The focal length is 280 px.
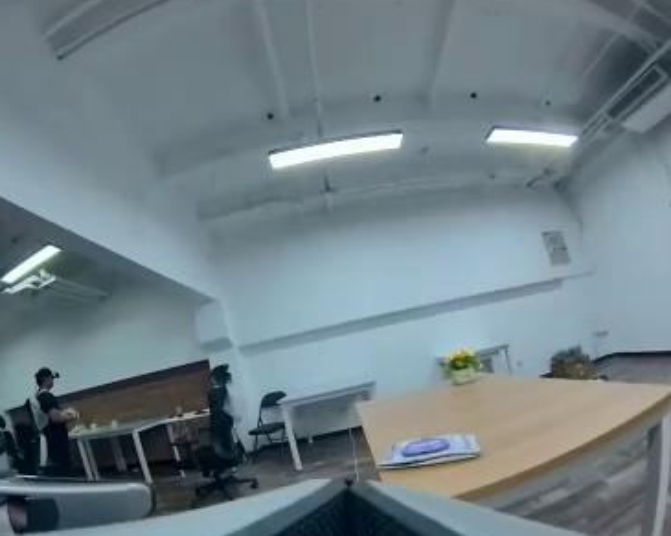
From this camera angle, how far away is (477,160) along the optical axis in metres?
3.625

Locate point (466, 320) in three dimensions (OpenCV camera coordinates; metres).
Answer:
(1.767, 0.652, 3.467)

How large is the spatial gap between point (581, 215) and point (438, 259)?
2670 millimetres

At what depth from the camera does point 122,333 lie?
11.297ft

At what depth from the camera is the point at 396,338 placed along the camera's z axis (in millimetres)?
3439

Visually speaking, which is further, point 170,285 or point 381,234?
point 381,234

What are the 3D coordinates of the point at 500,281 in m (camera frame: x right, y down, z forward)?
(2.308, 0.104, 3.546)

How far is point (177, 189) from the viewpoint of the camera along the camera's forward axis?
298.3 centimetres

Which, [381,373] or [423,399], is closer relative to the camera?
[423,399]

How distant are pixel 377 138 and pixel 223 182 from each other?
6.045ft

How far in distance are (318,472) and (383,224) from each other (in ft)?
10.249

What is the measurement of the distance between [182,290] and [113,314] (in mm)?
1797

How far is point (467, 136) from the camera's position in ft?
10.627

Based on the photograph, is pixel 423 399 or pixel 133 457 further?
pixel 133 457

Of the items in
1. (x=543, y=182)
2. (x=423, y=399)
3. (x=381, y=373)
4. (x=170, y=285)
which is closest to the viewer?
(x=423, y=399)

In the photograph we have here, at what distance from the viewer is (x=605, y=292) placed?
3.176 metres

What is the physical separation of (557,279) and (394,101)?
338.1cm

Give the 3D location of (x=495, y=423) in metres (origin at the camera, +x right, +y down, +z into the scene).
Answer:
(0.441, 0.404, 0.601)

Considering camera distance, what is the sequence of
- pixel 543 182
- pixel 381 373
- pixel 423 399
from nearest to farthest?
pixel 423 399 < pixel 381 373 < pixel 543 182

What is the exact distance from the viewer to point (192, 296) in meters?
3.091

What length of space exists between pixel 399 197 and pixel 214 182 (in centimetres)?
241.8

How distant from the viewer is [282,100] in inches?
93.57

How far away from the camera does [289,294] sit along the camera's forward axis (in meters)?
3.556
